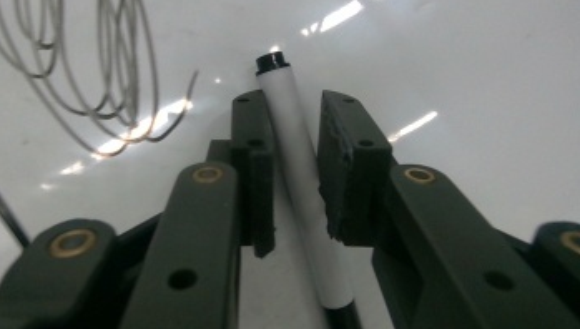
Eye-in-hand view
From where this photo was taken, how far away is the spot at (x=417, y=147)? Maybe 11.8 cm.
How far does the spot at (x=544, y=107) lie from the point of view of this shot? That's 12.5 cm.
How far is the spot at (x=293, y=2) from where the picture was taken? Estimated at 10.7 cm.
I'm trying to figure out how much farther back the spot at (x=188, y=75) is than the spot at (x=384, y=166). Any idea? About 2.3 cm.
Please estimate how far the spot at (x=417, y=147) lies from the spot at (x=544, y=107). Roughly 4.7 cm.
Range to the spot at (x=431, y=142)? 11.8 cm.
Say the depth of the spot at (x=47, y=170). I'd say 9.9 cm.
